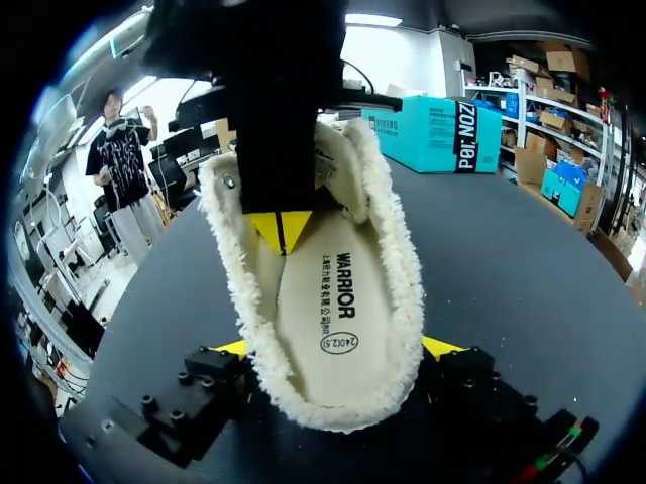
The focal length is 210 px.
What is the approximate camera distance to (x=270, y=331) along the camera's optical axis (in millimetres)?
73

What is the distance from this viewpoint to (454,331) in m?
0.11

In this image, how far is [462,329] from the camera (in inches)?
4.27

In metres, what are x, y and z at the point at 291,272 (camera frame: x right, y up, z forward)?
(-0.027, -0.009, 0.124)

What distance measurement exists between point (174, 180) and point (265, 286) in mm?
2473

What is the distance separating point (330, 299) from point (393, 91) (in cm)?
338.3

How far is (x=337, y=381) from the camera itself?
0.07 meters

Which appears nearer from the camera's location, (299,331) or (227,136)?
(299,331)

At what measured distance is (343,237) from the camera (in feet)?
0.44

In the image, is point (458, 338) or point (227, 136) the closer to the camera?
point (458, 338)

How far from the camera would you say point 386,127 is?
0.40 m

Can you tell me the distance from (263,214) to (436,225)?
0.17 metres

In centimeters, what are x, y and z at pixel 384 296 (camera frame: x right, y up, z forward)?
(2.2, -1.9, 9.8)

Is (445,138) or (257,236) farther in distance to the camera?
(445,138)

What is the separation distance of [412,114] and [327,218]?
0.939ft

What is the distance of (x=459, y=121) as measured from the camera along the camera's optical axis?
27.3 cm

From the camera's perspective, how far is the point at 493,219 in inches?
8.05
